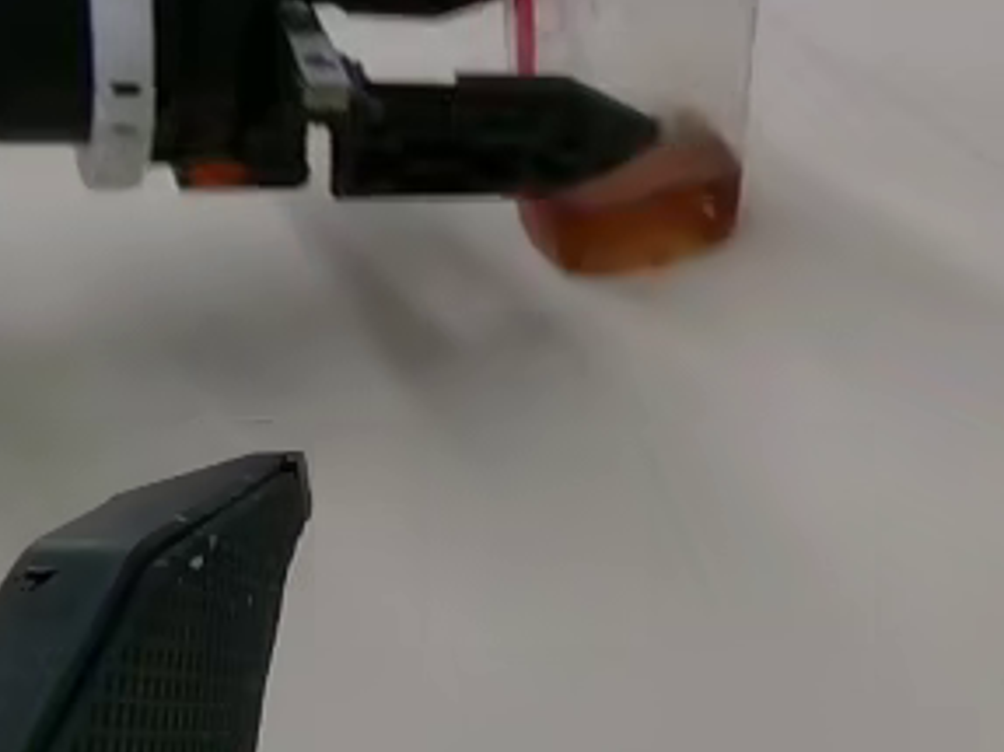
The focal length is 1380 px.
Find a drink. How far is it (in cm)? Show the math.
Position in the image: (655, 211)
Opposite edges: (552, 257), (740, 163)
Apparent span = sqrt((740 - 552)**2 + (257 - 163)**2) = 210 px
Physical span ~ 5.5 cm
Depth = focal length * physical span / apparent span = 1380 * 5.5 / 210 = 36.1 cm
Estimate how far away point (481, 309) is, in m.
0.36
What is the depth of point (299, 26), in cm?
28.3
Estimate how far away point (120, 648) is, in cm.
7.0
